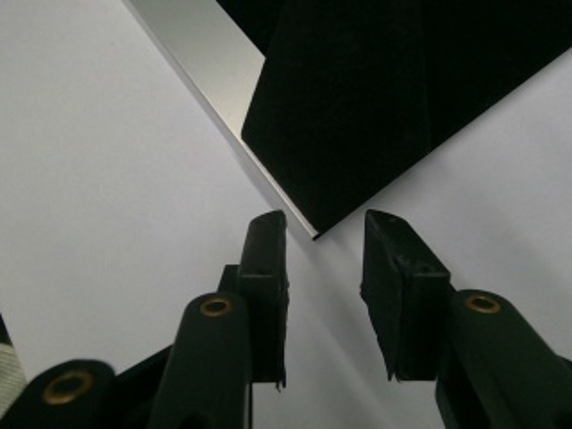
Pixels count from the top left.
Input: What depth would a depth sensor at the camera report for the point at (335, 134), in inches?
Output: 5.7
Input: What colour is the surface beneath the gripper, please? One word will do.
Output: White
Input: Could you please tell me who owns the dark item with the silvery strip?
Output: Sorry, the photo can't show that.
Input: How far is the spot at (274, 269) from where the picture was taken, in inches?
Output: 2.9
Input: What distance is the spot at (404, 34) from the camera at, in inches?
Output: 5.9
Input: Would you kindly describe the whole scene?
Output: Two dark gripper fingers with brass-coloured rings at their joints reach in from the bottom of the view. Ahead of them, the corner of a flat black item with a silvery strip along one side points towards the gap between the fingers. The surface around it is plain and pale.
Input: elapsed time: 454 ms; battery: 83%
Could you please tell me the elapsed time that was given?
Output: The elapsed time given is 454 ms.
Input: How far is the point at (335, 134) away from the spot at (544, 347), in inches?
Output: 4.1
